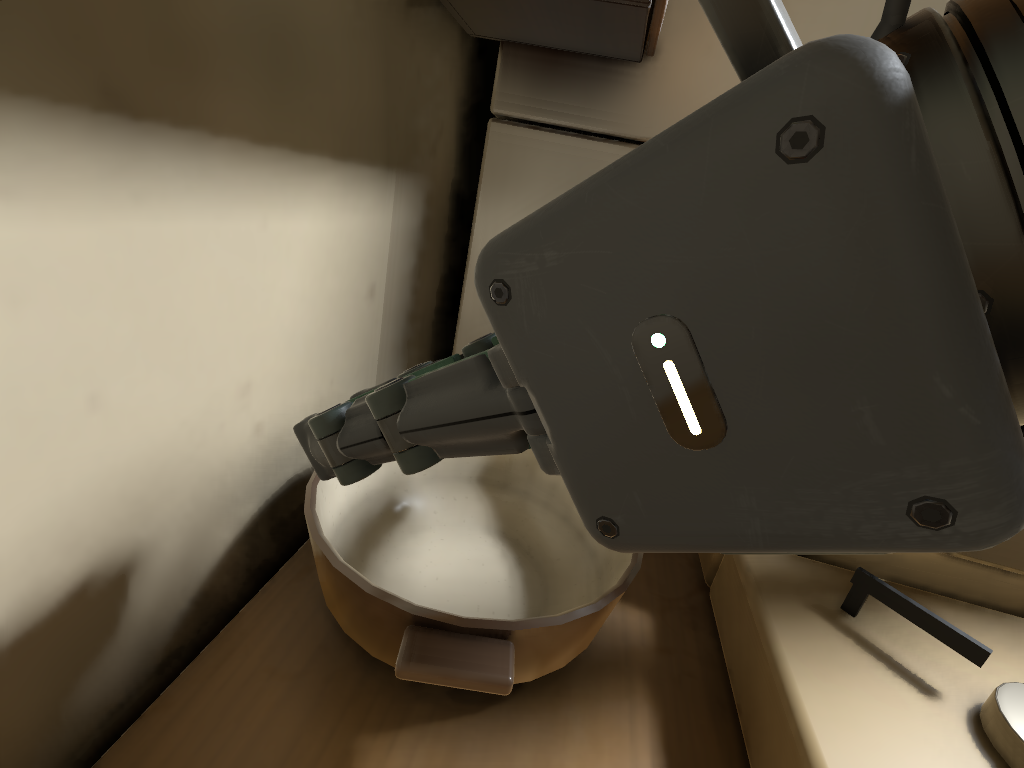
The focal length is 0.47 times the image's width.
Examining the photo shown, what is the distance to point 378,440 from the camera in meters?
0.15

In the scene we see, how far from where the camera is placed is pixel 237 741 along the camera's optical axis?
22.9 centimetres

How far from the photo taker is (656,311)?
6.3cm

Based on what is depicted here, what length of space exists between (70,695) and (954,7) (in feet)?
1.10

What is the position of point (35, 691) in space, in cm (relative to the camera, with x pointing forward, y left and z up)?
(19.3, 18.5, -11.9)

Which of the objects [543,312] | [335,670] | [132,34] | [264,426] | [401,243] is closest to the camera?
[543,312]

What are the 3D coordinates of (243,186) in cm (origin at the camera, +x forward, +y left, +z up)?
(23.4, 12.6, 9.3)

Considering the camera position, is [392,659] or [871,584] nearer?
[392,659]

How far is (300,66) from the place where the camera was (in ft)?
0.83

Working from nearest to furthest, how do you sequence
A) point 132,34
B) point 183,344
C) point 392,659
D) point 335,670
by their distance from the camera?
point 132,34, point 183,344, point 392,659, point 335,670

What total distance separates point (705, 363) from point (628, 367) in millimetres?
10

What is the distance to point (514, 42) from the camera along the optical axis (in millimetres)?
450

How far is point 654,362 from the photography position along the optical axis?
6.5cm

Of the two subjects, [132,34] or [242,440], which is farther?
[242,440]

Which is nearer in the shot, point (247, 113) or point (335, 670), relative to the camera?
point (247, 113)

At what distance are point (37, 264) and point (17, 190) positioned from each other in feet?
0.07

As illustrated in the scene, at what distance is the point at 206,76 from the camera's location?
7.88 inches

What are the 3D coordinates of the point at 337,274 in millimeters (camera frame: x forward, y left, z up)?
(337, 118, 74)

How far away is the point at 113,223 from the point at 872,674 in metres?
0.40

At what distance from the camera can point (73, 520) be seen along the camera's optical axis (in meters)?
0.19

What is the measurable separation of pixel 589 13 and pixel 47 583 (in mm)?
435

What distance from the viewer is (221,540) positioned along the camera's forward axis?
284mm

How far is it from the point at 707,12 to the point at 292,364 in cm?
29.3
